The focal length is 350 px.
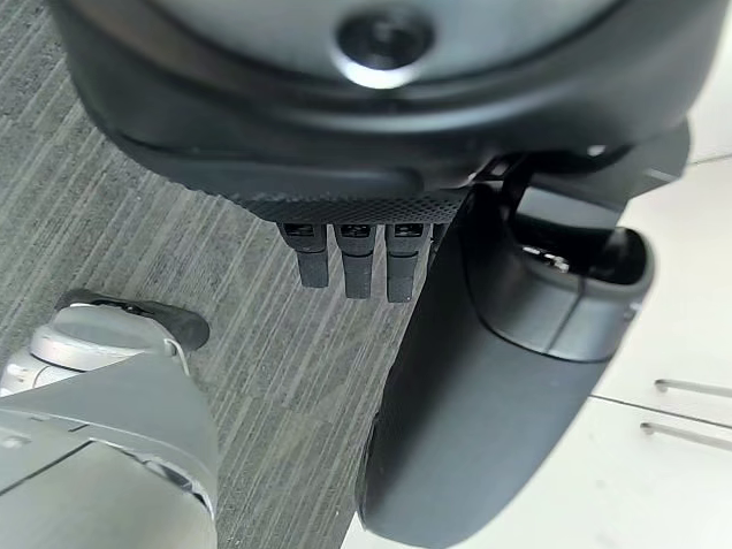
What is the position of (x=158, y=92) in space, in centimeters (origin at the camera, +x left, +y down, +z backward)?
(2.7, -2.4, -4.8)

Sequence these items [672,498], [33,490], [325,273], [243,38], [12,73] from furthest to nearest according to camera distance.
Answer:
[12,73]
[672,498]
[325,273]
[33,490]
[243,38]

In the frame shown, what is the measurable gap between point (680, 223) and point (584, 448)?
350 mm

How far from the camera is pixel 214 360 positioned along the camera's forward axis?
0.55 m

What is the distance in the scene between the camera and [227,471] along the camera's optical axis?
569mm

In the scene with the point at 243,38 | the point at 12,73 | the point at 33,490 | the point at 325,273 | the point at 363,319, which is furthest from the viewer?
the point at 363,319

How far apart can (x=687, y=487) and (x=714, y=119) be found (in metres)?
0.46

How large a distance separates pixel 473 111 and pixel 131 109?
4.7cm

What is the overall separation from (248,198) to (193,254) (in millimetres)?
518

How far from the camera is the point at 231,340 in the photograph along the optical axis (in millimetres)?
565

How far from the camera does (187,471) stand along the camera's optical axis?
0.16m

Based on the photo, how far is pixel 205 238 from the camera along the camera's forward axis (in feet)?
1.77

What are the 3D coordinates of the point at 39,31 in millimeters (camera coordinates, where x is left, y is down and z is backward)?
(396, -295, -439)

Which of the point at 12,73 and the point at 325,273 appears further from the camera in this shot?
the point at 12,73

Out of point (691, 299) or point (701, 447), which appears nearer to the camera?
point (701, 447)

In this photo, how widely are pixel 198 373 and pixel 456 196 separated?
55.7 centimetres

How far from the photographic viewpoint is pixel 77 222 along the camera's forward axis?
0.47 m

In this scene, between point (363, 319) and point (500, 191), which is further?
point (363, 319)

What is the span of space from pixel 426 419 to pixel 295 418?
0.62 m

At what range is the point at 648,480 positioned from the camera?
37.6 cm

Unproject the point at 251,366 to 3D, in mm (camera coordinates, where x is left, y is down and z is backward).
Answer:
(190, 153, -583)

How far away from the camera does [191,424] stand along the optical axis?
198mm

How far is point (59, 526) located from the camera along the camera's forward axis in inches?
4.10
